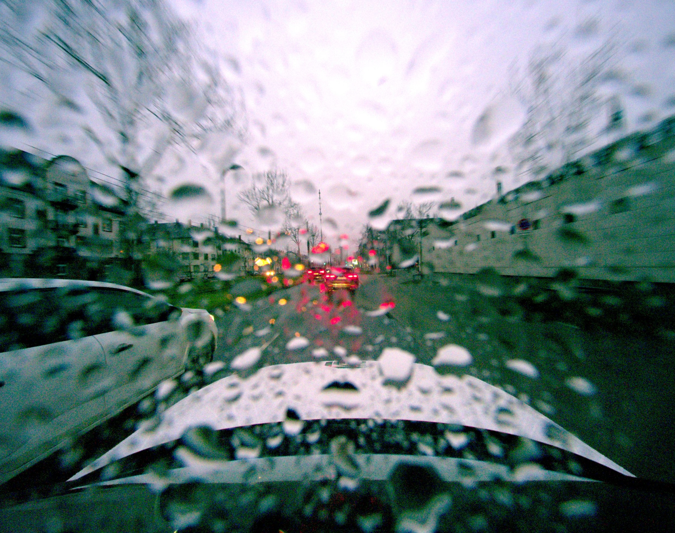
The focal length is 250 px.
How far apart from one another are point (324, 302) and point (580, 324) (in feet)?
31.9

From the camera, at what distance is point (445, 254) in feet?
103

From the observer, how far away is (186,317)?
3117mm

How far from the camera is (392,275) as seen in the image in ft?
105

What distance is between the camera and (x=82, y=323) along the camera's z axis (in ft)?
6.92

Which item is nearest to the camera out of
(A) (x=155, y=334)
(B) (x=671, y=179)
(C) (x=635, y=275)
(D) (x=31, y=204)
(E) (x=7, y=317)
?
(E) (x=7, y=317)

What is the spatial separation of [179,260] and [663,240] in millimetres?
73387

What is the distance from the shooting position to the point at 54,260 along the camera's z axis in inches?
1272

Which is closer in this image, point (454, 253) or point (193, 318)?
point (193, 318)

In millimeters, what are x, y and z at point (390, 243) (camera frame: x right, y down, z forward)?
(6214, -2758, 32278)

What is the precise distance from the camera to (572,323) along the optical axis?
17.6 feet

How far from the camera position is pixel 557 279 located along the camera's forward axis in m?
14.0

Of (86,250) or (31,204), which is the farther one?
(86,250)

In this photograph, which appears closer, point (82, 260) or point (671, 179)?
point (671, 179)

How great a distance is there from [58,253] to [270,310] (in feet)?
137

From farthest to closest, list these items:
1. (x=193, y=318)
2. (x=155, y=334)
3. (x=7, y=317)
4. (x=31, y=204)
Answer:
1. (x=31, y=204)
2. (x=193, y=318)
3. (x=155, y=334)
4. (x=7, y=317)

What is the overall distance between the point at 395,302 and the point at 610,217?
11.0 m

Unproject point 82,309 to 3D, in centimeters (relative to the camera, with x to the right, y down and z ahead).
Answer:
(-221, 37, 215)

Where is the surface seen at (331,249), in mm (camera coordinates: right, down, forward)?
(-540, -789, 13067)

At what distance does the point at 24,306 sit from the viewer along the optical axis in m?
1.82

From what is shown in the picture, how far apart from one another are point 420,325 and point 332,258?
295 inches

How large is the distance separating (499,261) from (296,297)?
16788 millimetres

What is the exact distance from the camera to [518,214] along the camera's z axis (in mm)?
12513
